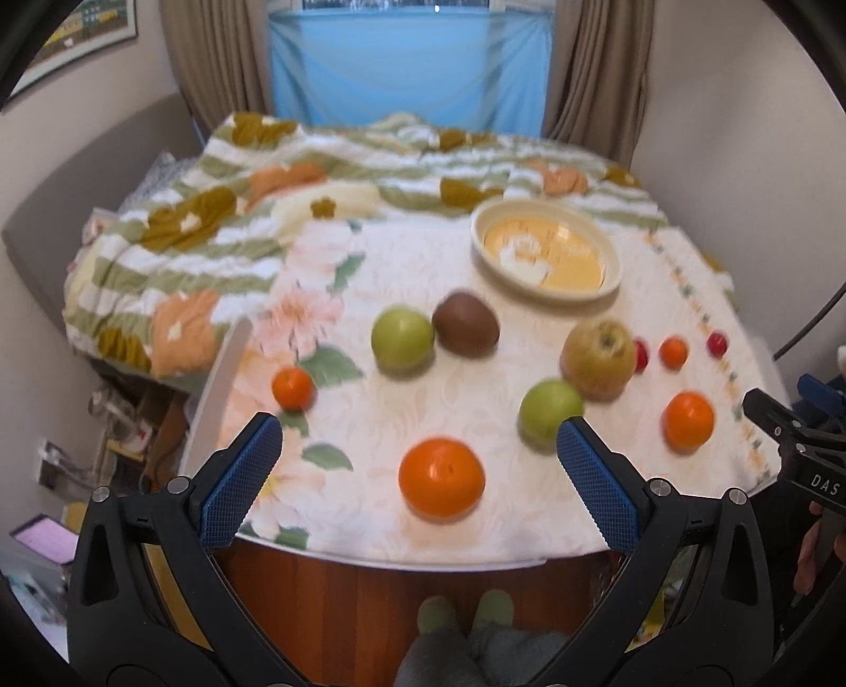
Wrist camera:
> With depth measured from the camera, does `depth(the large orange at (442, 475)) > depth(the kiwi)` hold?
No
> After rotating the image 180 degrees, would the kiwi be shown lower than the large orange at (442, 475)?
Yes
